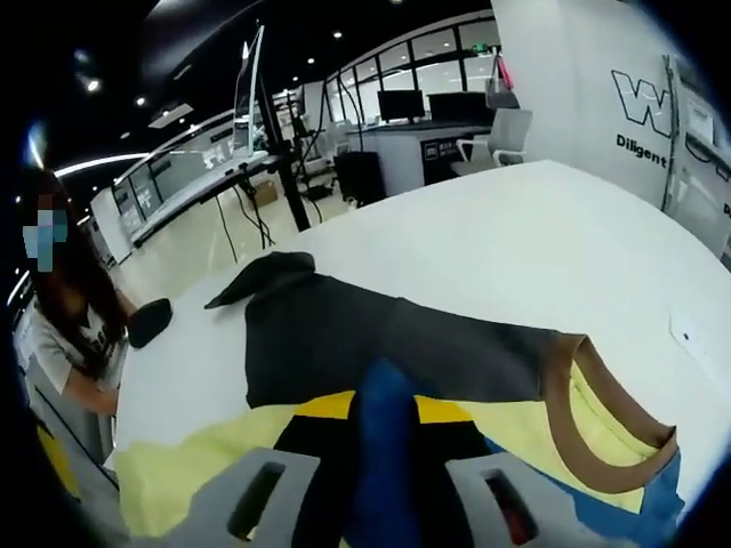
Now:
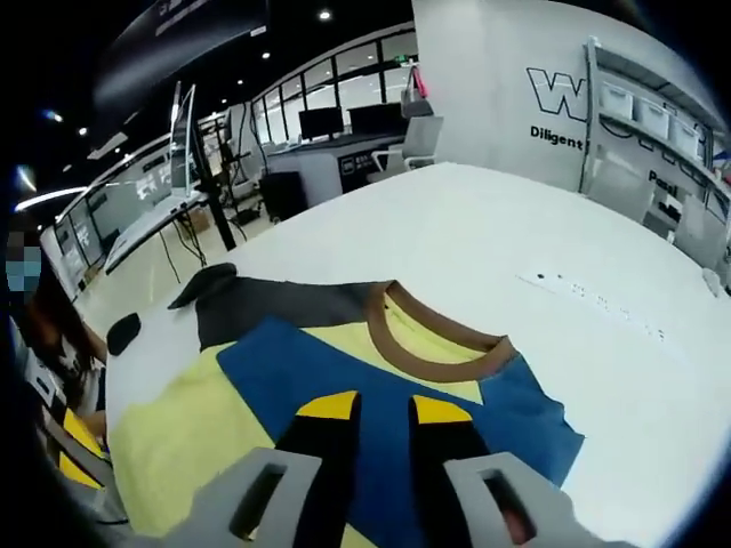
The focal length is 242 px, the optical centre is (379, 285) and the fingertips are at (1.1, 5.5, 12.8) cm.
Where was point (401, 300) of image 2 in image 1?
[585, 365]
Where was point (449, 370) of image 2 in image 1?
[626, 476]
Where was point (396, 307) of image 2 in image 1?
[580, 377]
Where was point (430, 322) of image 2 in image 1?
[613, 403]
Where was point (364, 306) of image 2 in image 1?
[541, 374]
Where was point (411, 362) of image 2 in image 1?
[594, 468]
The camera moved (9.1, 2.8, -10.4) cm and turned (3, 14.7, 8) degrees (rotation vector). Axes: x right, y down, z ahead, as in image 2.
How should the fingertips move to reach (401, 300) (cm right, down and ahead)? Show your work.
In image 1: (585, 365)
Lens distortion: too large to triangulate
Depth by eye ≈ 24.0 cm
Right of the camera = (x − centre x) × depth / focal length = (401 − 379) × 24.0 / 242 = 2.2 cm
Down from the camera = (y − centre y) × depth / focal length = (300 − 285) × 24.0 / 242 = 1.5 cm
From the fingertips = (right, down, depth) − fingertips = (2.2, 1.5, 24.0) − (1.1, 5.5, 12.8) = (1.1, -4.0, 11.2) cm
Between the fingers? no
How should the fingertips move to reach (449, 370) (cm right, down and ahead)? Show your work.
In image 1: (626, 476)
Lens distortion: too large to triangulate
Depth by eye ≈ 18.3 cm
Right of the camera ≈ 5.7 cm
Down from the camera ≈ 6.9 cm
From the fingertips = (right, down, depth) − fingertips = (5.7, 6.9, 18.3) − (1.1, 5.5, 12.8) = (4.6, 1.4, 5.5) cm
Between the fingers? no
